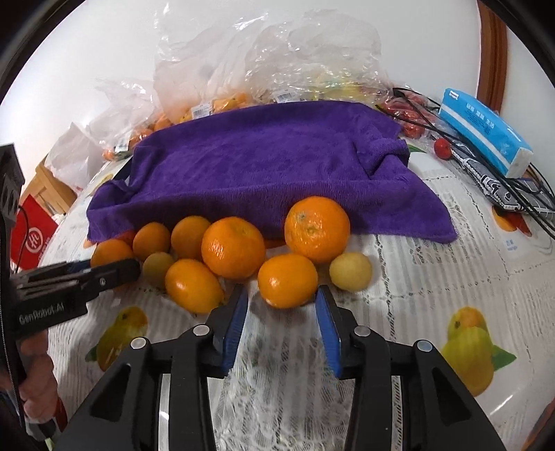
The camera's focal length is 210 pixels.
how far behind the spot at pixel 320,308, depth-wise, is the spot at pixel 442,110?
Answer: 11.9 centimetres
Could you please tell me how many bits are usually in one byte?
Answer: Eight bits
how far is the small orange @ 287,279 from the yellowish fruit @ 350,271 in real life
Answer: 3.7 centimetres
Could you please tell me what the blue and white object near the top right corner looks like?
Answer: It looks like a small blue and white box or packet.
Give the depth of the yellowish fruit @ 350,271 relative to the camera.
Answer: 11.4 centimetres
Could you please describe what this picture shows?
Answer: A black gripper is holding an orange fruit above a table with a patterned cloth, where more round fruits sit in front of a folded purple cloth and some clear plastic bags.
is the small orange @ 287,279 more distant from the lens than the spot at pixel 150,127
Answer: No
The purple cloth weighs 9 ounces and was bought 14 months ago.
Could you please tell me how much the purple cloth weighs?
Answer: 9 ounces
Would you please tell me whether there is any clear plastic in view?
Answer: Yes, there is.
